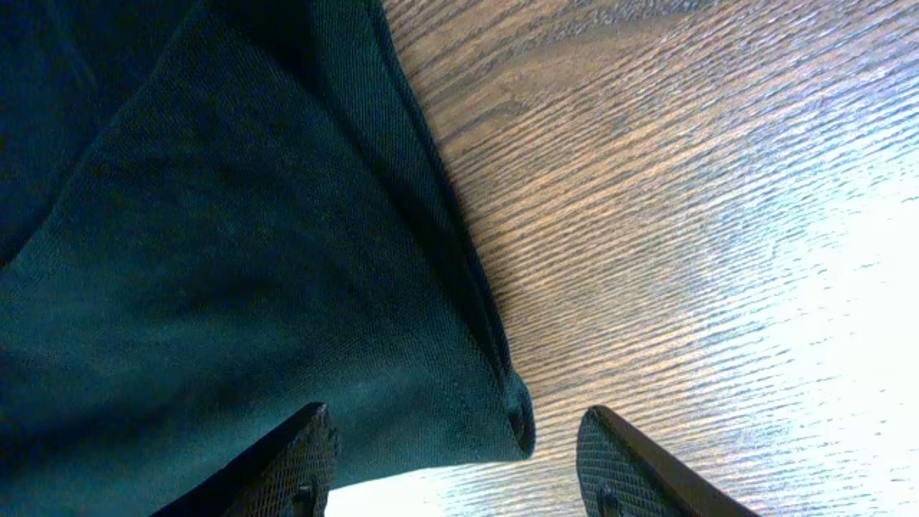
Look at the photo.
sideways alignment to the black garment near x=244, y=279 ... left by 6.9 centimeters
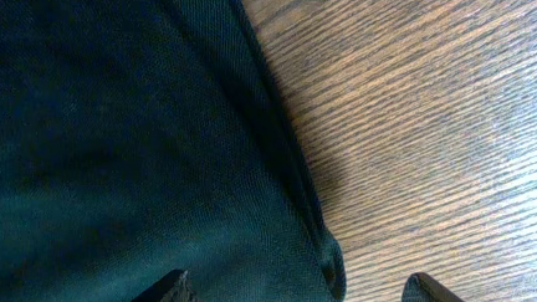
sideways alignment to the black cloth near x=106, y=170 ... left by 7.1 centimeters
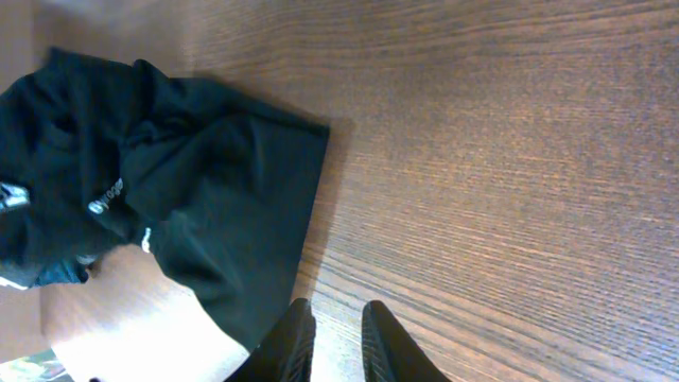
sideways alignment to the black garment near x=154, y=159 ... left by 16.4 centimeters
